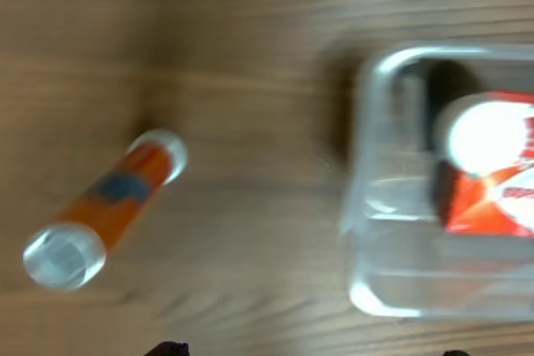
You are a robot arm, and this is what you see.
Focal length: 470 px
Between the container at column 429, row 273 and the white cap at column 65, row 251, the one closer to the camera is the white cap.
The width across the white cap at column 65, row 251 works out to 3cm.
